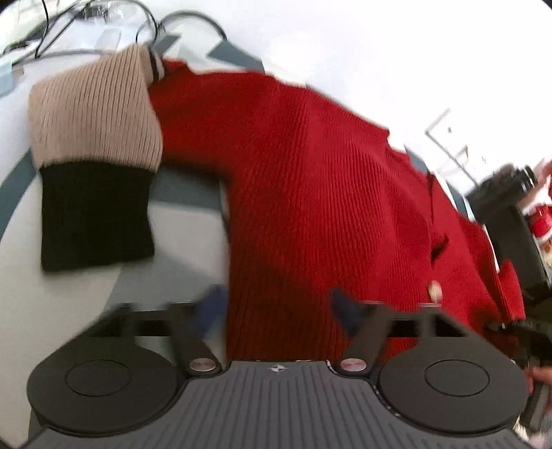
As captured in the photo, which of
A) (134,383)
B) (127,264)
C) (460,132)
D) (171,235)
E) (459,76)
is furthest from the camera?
(460,132)

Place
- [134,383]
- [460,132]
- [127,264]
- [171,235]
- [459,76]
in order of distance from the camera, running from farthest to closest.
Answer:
[460,132] > [459,76] > [171,235] > [127,264] > [134,383]

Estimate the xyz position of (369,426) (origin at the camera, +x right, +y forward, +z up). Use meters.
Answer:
(0.019, 0.037, -0.040)

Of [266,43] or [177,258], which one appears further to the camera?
[266,43]

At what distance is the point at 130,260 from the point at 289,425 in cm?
15.2

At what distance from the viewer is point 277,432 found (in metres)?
0.037

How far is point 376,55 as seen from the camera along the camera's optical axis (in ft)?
1.265

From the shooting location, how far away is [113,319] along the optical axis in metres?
0.078

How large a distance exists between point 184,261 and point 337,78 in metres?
0.459

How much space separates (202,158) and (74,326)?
0.546 feet

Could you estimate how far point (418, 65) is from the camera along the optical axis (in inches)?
14.98

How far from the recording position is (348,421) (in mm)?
39

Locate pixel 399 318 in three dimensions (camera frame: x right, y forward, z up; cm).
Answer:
(4.6, 8.3, -3.5)

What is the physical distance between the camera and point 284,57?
0.416 metres

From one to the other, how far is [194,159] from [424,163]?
56.4cm

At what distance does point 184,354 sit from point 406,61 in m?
0.559

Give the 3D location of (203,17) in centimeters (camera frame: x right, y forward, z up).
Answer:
(-13.8, 34.6, 39.2)

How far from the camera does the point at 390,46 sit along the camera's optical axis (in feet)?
1.192

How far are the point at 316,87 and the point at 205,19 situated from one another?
264 mm

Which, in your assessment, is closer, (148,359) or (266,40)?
(148,359)

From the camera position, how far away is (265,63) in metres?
0.409

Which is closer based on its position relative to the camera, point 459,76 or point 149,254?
point 149,254

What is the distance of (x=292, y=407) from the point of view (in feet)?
0.145
